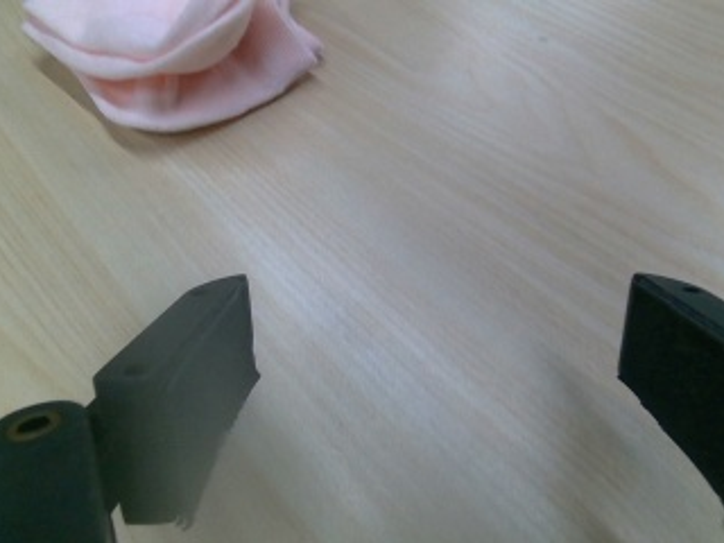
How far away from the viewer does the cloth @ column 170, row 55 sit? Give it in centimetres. Roughly 14.9 cm from the viewpoint.
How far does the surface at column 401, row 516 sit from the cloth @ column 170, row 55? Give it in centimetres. approx 14.1 cm
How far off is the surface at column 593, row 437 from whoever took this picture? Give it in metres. The depth is 0.109 m.
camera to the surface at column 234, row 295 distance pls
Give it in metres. Looks like 0.088 m.
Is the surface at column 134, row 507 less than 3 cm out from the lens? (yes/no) No.
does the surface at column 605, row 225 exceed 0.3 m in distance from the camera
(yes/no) No.
